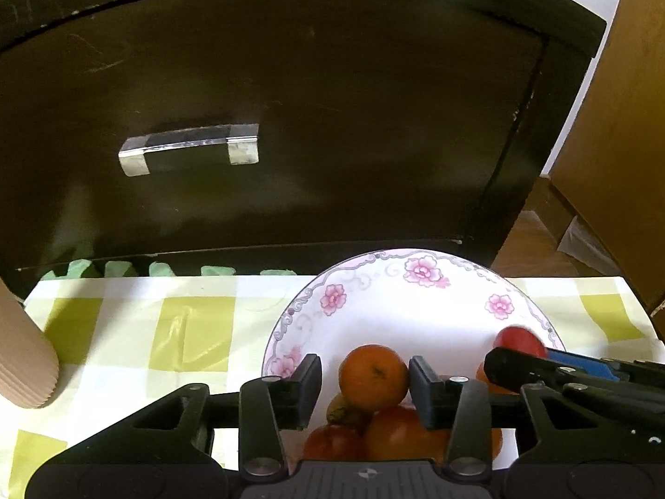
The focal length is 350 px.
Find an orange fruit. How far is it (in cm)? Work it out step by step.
Location: (374, 377)
Edges: (339, 387), (406, 366)
Size in pixels = sqrt((406 - 339)^2 + (387 - 366)^2) = 70 px
True size: about 3.2 cm
Distance from the camera = focal length * true size / size in pixels = 350 * 3.2 / 70 = 16.0 cm
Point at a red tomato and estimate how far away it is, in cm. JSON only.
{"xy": [513, 337], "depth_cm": 17.1}
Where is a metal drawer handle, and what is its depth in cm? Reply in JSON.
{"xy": [229, 141], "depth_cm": 18.2}
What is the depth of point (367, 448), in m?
0.151
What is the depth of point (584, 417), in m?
0.072
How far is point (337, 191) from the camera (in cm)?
25.1
